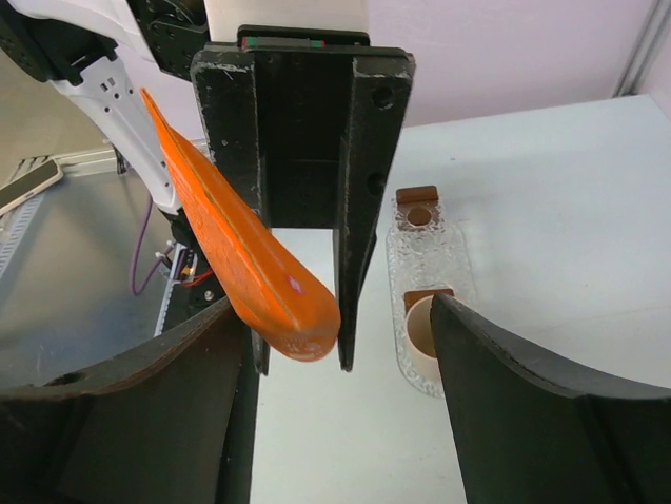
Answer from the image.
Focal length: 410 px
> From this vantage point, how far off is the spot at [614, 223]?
~59.9 cm
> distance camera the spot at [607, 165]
~66.4 cm
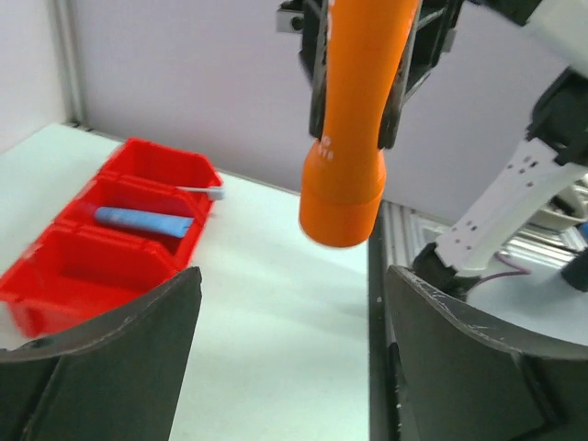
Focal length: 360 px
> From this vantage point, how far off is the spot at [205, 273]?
~57.3 cm
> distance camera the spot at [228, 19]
~65.7 cm
